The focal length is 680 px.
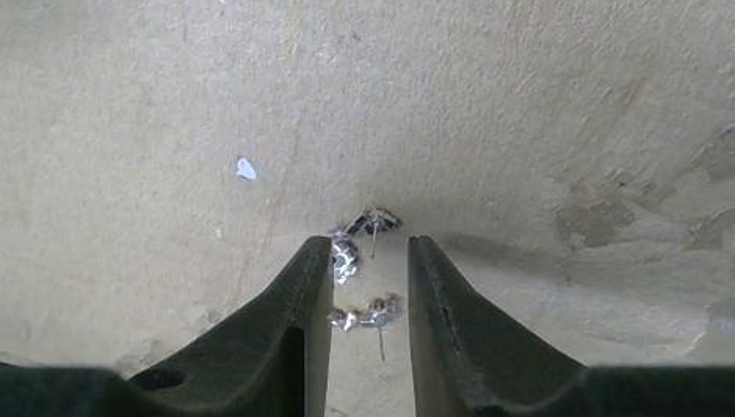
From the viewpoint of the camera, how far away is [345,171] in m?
0.156

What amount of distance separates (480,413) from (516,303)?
11.1cm

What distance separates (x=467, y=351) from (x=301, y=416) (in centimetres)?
2.6

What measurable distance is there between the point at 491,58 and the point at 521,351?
69 millimetres

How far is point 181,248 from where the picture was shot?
7.20 inches

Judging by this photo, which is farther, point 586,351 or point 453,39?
point 586,351

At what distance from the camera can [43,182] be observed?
185 mm

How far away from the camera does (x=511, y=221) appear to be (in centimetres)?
15.1

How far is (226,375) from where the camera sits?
7.6cm

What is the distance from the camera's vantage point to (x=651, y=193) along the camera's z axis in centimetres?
13.8

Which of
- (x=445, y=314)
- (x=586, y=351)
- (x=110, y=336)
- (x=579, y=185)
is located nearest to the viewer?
(x=445, y=314)

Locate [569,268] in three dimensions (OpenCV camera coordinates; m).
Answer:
(0.045, 0.013, 0.152)

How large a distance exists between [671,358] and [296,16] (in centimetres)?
11.4

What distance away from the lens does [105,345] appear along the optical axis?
0.696 feet

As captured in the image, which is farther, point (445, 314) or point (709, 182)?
point (709, 182)

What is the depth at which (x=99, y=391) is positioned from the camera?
1.42 inches

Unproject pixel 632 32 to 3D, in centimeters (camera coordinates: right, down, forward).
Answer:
(4.9, -3.3, 12.4)

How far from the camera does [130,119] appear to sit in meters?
0.167

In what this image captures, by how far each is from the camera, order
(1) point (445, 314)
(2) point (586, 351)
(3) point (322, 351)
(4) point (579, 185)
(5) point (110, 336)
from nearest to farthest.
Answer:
(1) point (445, 314)
(3) point (322, 351)
(4) point (579, 185)
(2) point (586, 351)
(5) point (110, 336)

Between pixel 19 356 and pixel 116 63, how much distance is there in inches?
4.80

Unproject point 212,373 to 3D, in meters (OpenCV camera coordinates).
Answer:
(-0.017, 0.018, 0.076)

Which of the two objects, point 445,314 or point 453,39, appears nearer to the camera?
point 445,314

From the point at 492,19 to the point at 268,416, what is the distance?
0.299 ft
